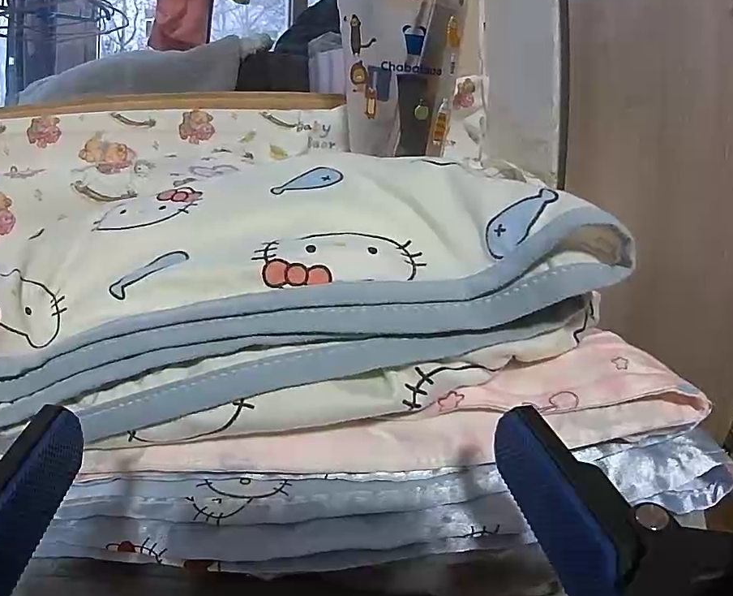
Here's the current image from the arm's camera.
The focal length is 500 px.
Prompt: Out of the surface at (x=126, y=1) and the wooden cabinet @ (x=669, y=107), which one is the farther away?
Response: surface at (x=126, y=1)

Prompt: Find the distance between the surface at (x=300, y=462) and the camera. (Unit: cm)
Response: 14.3

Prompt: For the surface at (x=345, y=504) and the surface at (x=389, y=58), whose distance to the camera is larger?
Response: surface at (x=389, y=58)

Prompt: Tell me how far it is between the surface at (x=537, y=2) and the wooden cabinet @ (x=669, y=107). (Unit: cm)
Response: 17.0

